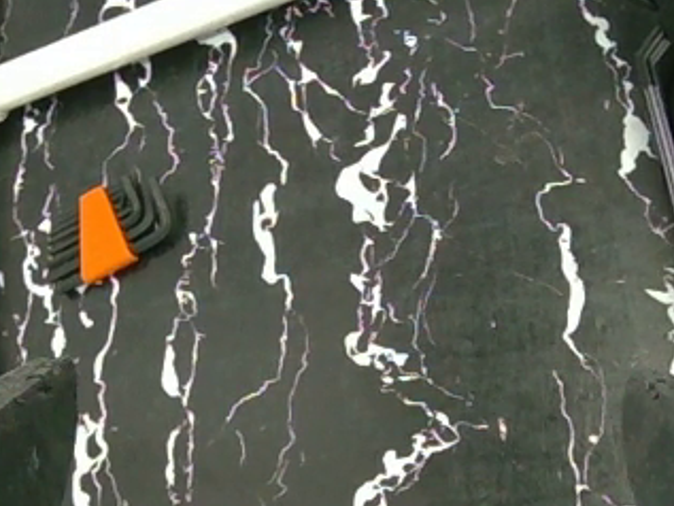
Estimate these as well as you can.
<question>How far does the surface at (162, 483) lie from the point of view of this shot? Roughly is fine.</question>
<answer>44 cm</answer>
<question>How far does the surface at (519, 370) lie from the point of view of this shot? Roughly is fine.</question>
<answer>38 cm</answer>
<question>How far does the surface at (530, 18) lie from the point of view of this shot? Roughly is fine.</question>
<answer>43 cm</answer>
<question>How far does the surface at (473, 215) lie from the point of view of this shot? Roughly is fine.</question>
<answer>41 cm</answer>
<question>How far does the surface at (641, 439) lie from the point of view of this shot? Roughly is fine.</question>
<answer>14 cm</answer>
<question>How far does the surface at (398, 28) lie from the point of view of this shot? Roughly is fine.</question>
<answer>46 cm</answer>
